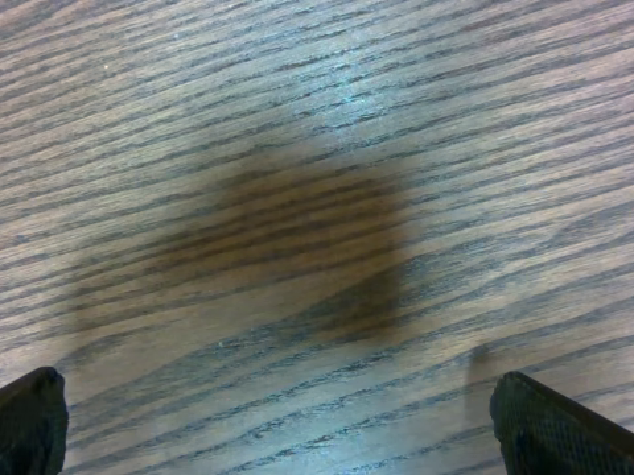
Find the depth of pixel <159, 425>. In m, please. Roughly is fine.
0.11
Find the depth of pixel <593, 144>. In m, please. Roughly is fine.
0.10
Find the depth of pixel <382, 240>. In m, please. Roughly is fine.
0.11
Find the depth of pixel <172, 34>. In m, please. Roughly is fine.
0.10
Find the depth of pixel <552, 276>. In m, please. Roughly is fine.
0.11
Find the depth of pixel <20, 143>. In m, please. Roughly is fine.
0.10
